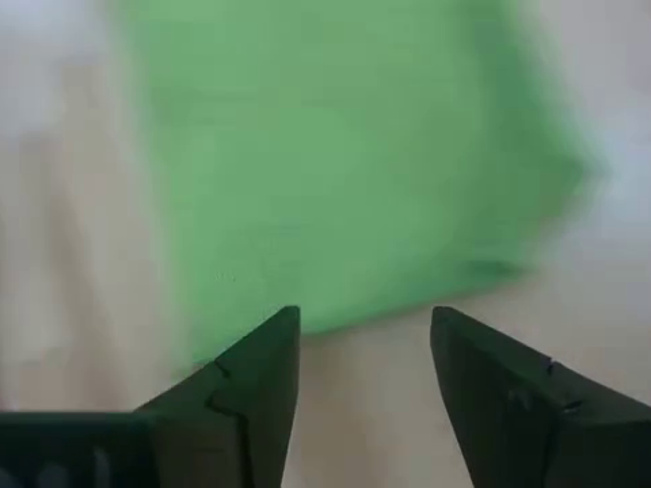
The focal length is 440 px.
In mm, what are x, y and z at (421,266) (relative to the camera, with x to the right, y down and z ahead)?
(32, 8, 149)

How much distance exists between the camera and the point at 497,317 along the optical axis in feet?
0.455

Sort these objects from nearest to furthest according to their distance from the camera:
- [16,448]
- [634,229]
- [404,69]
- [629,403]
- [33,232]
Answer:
[16,448] < [629,403] < [634,229] < [404,69] < [33,232]

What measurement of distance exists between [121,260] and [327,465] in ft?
0.408

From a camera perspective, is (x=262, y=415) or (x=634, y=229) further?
(x=634, y=229)

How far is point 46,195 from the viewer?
221mm

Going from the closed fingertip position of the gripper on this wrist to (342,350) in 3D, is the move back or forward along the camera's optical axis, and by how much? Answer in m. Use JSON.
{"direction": "forward", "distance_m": 0.046}

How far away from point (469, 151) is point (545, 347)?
0.221 ft

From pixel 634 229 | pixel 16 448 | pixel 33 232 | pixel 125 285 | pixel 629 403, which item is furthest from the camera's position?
pixel 33 232

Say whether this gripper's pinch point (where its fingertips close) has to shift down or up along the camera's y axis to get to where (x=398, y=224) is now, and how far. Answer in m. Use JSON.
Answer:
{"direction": "up", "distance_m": 0.026}

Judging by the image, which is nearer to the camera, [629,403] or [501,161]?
[629,403]

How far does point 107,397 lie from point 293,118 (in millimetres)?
143

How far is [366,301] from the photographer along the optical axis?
15.4cm

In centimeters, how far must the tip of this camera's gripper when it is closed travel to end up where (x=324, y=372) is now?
5.5

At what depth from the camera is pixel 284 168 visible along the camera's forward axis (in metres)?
0.174

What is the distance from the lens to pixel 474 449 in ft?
0.273

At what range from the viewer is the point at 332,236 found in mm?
162

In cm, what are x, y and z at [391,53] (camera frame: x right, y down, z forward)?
(2.4, -7.1, 16.4)

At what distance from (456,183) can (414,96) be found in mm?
36

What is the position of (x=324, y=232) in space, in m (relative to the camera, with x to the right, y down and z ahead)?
(0.000, -0.004, 0.164)

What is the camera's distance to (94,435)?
1.37 inches

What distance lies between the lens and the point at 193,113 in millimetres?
194

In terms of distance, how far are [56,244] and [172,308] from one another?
0.259 feet

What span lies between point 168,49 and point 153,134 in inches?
1.64

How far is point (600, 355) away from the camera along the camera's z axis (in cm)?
12.7

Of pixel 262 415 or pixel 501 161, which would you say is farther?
pixel 501 161

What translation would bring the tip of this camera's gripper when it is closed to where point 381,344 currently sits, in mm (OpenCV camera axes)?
(9, 15, 41)
